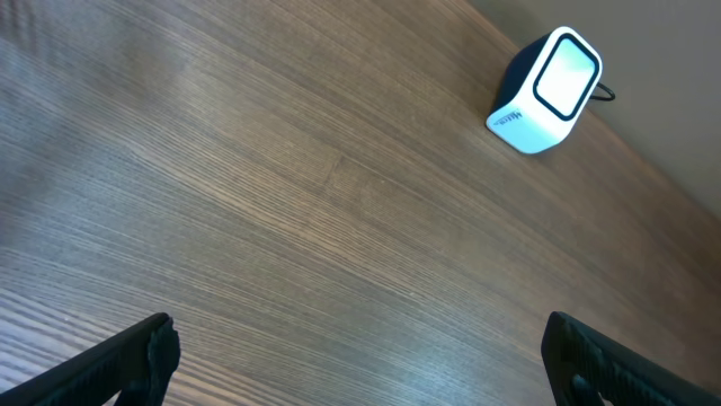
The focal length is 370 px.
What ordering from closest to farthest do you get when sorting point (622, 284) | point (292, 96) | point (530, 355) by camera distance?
1. point (292, 96)
2. point (530, 355)
3. point (622, 284)

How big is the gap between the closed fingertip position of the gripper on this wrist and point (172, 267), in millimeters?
255

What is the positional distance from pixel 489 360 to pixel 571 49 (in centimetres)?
36.8

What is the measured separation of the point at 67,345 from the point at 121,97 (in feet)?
0.640

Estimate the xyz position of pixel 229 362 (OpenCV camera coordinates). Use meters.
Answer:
(-0.111, 0.133, 0.307)

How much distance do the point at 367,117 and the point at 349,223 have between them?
0.116 metres

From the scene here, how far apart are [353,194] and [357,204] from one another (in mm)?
11

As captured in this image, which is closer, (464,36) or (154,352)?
(154,352)

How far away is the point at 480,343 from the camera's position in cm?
41.4

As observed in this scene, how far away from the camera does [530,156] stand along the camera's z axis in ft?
1.593

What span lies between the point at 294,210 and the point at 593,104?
0.489 metres

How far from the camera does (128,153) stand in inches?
11.66

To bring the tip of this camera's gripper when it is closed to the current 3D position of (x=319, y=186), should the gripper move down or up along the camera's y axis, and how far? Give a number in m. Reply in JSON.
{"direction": "up", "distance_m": 0.051}

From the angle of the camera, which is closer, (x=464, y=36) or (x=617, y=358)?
(x=617, y=358)

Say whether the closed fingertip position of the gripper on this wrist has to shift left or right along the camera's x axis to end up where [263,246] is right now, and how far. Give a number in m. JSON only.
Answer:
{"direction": "left", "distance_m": 0.088}

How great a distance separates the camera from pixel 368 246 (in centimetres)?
37.3

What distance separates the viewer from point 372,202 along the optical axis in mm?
381

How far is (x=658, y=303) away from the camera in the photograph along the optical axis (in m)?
0.563

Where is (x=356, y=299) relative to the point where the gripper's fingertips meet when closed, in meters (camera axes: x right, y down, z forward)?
(-0.004, 0.060, 0.265)

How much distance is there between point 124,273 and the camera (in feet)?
0.932

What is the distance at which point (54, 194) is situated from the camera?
10.73 inches

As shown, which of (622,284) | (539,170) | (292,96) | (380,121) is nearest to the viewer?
(292,96)

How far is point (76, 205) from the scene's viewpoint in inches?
10.91

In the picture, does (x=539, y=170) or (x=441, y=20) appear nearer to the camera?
(x=441, y=20)

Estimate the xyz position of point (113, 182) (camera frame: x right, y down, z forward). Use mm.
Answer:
(-198, -18, 289)

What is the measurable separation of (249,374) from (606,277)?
19.49 inches

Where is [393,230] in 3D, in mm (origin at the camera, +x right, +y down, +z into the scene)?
(34, 28, 387)
